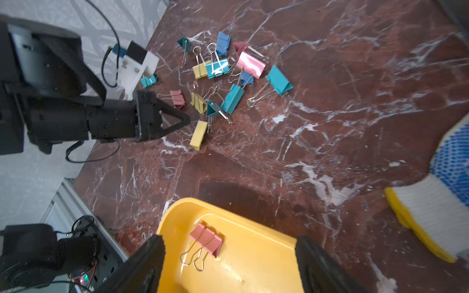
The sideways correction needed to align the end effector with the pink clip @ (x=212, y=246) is 1.0 in left.
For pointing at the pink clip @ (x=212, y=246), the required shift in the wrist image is down.
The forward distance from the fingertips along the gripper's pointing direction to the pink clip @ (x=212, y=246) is 3.8 in.
